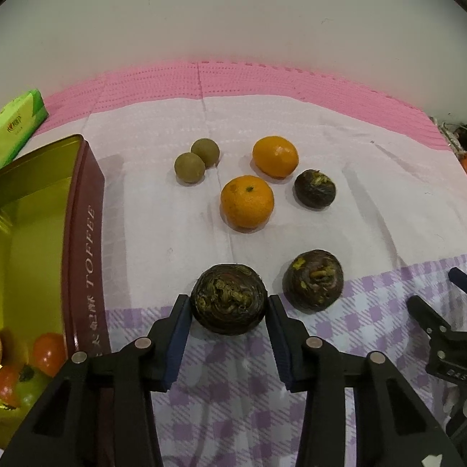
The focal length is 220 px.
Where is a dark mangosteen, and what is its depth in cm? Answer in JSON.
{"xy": [229, 304], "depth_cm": 10.3}
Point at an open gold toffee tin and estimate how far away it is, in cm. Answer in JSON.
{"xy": [85, 230], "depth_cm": 12.0}
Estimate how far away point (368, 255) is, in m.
0.162
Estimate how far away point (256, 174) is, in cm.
18.4
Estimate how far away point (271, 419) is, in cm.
10.7
